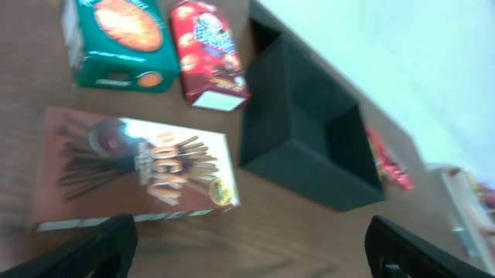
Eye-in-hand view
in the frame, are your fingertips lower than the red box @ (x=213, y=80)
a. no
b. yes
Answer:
b.
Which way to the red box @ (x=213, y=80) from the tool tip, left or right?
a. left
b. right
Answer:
a.
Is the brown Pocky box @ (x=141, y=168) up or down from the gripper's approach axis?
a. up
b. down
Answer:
b.
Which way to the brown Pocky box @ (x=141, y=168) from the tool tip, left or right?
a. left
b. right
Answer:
a.
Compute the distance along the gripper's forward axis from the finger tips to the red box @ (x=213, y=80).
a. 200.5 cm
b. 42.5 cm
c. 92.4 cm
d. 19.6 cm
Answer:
d.
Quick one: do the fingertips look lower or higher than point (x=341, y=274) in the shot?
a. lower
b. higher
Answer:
b.
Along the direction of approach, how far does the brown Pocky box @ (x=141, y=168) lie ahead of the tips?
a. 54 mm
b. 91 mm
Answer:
b.
